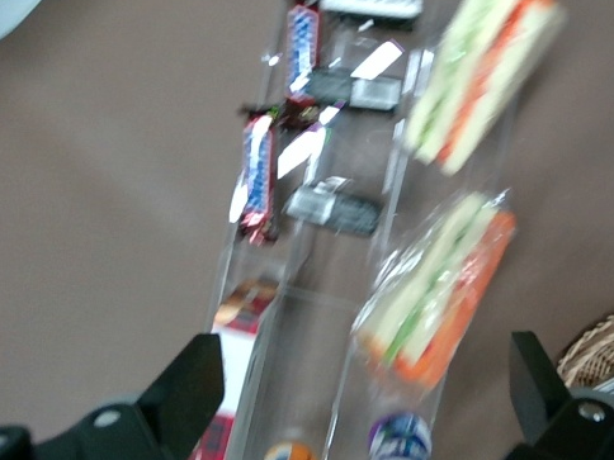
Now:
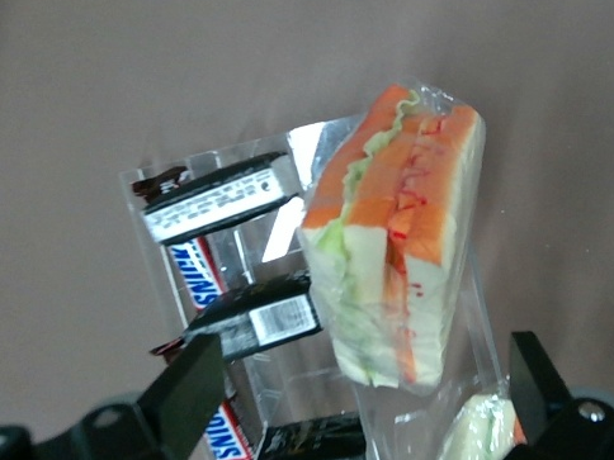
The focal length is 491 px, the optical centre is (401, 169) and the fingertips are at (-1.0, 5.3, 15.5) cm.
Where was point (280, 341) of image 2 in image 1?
[364, 109]
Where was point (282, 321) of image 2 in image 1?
[377, 92]
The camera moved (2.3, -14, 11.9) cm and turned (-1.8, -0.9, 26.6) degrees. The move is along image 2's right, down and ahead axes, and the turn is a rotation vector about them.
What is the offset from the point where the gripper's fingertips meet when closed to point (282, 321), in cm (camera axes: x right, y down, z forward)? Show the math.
Match in image 1: (377, 92)
Lens distortion: small
With the camera's turn undone = (377, 92) rotated by (1.8, 0.9, -26.6) degrees = (349, 94)
Parallax in y = 94 - 321 = -227 px
Pixels from centre = 94 - 169 = -75 px
Depth = (focal length · move down - pixels from centre · move ahead) / parallax = (491 · (-14) - (-75) · 11.9) / (-227) = (-6874 - (-892.5)) / (-227) = -5981.5 / (-227) = 26.4 cm
Right of the camera = (x - centre x) · depth / focal length = (282 - 401) · 26.4 / 491 = -6.4 cm
Down from the camera = (y - centre y) · depth / focal length = (321 - 169) · 26.4 / 491 = 8.2 cm
From the fingertips = (right, down, depth) - fingertips = (-6.4, 8.2, 26.4) - (-1.0, 5.3, 15.5) = (-5.4, 2.9, 10.9) cm
Between the fingers? no
